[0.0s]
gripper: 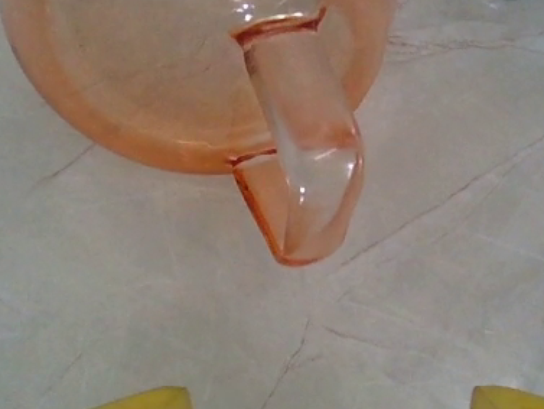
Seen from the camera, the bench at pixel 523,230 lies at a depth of 0.172 m.
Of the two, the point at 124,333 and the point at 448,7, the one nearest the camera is the point at 124,333.
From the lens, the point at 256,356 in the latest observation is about 0.153 m away.
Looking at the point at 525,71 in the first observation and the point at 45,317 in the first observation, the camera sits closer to the point at 45,317 in the first observation.
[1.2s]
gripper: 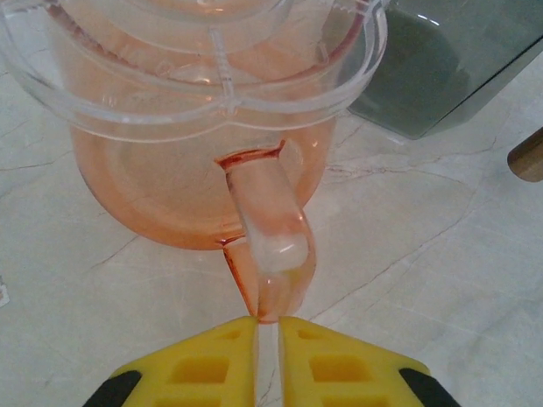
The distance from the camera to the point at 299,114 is 0.124 m.
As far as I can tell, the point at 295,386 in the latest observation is 0.058 m from the camera.
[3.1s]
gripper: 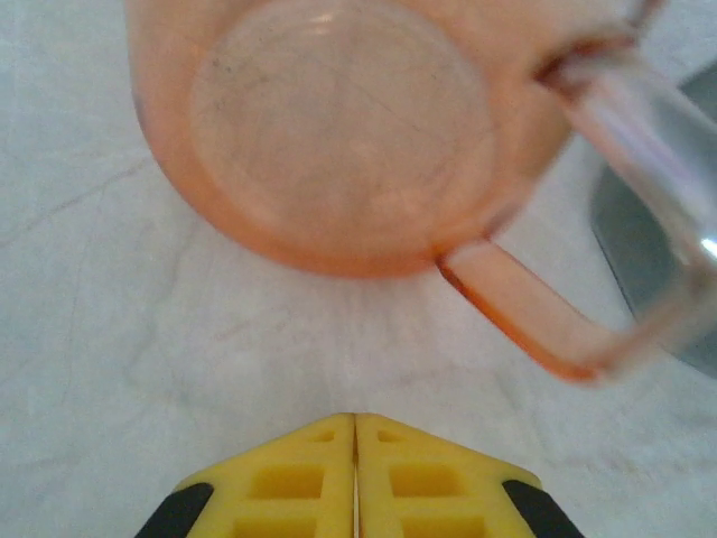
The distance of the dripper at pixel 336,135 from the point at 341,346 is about 0.057 m.
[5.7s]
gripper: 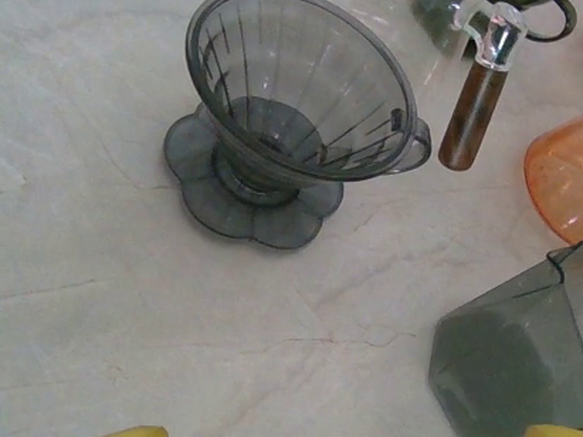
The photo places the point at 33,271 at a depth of 0.241 m.
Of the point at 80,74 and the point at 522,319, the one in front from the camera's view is the point at 522,319.
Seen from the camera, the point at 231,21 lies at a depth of 0.258 m.
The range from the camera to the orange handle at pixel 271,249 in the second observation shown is 0.084 m.
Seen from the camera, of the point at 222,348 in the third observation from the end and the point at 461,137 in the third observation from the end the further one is the point at 461,137 in the third observation from the end.
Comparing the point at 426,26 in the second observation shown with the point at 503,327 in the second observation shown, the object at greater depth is the point at 503,327 in the second observation shown.
